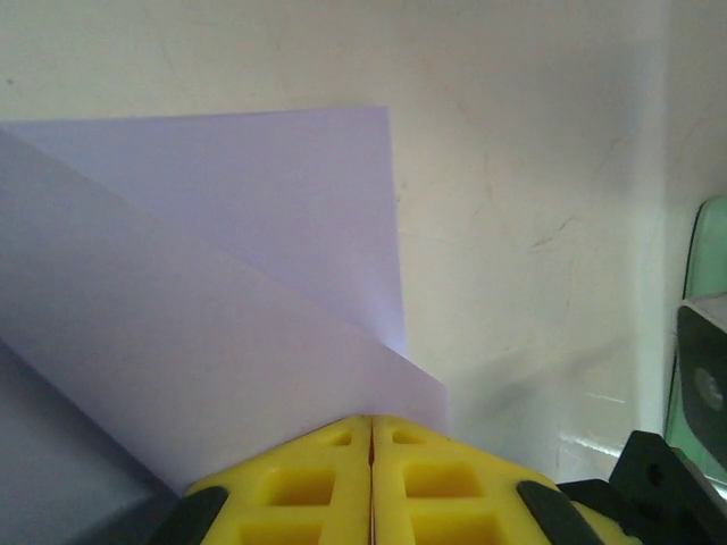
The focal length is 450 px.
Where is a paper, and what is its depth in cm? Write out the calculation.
Pixel: (195, 358)
Edge pixels: (120, 442), (236, 257)
Size in the image = sqrt((236 - 120)^2 + (442 - 257)^2) = 218 px
True size: about 3.1 cm
Distance = focal length * true size / size in the image = 450 * 3.1 / 218 = 6.4 cm
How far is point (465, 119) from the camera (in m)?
0.12
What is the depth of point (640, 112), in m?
0.22
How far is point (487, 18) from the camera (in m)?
0.12
